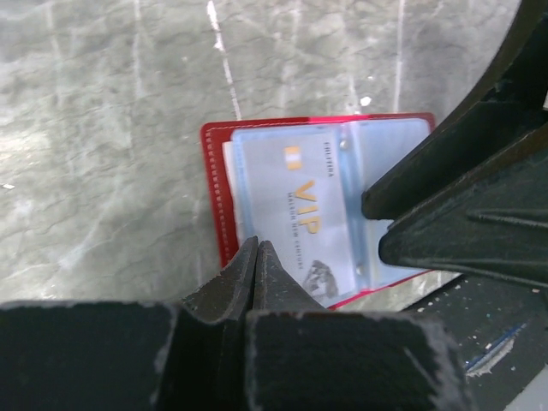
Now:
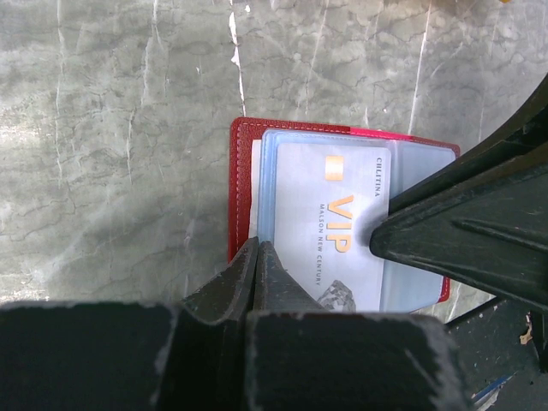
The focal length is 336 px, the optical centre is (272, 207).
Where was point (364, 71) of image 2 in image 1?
[345, 42]
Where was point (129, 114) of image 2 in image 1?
[126, 108]
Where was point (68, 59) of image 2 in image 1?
[64, 63]
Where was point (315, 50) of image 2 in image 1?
[294, 27]
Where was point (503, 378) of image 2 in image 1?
[518, 325]
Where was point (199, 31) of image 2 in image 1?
[181, 22]
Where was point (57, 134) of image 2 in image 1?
[64, 133]
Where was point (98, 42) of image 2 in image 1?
[89, 44]
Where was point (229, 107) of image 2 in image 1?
[218, 91]
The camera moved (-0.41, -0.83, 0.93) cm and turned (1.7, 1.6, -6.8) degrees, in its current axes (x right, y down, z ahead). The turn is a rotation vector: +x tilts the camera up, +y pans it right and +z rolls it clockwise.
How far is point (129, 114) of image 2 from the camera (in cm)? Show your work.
In image 1: (126, 108)
Lens distortion: small
Corrected for the turn = (126, 108) rotated by (-1.7, -1.6, 6.8) degrees = (128, 100)
Disparity in y = 100 - 114 = -14 px
Pixels from centre = 100 - 207 = -107 px
Depth = (focal length * move down - pixels from centre * move ahead) / disparity = (336 * (-0.83) - (-107) * 0.93) / (-14) = (-278.88 - (-99.51)) / (-14) = -179.37 / (-14) = 12.8 cm
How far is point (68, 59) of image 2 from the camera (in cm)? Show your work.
In image 1: (64, 63)
Lens distortion: small
Corrected for the turn = (64, 63) rotated by (-1.7, -1.6, 6.8) degrees = (72, 48)
Disparity in y = 48 - 59 = -11 px
Pixels from centre = 48 - 207 = -159 px
Depth = (focal length * move down - pixels from centre * move ahead) / disparity = (336 * (-0.83) - (-159) * 0.93) / (-11) = (-278.88 - (-147.87)) / (-11) = -131.01 / (-11) = 11.9 cm
